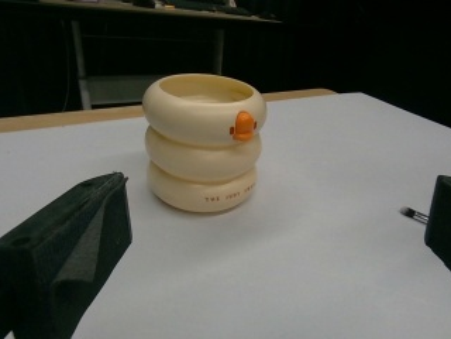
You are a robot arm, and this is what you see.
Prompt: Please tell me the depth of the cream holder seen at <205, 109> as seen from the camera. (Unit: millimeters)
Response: 220 mm.

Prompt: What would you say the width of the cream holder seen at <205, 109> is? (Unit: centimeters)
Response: 9.4 cm.

